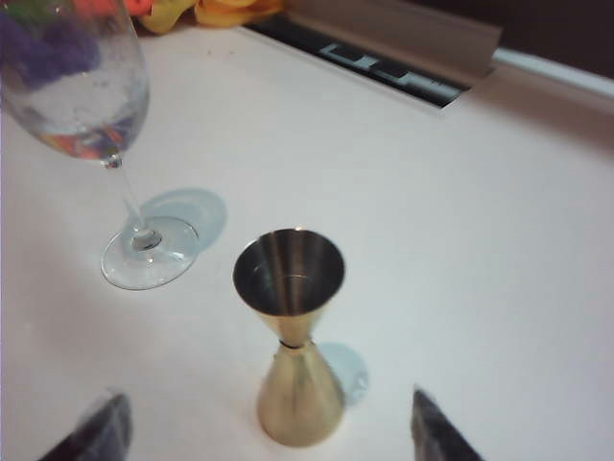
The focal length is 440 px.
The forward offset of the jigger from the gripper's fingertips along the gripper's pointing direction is 82 mm.
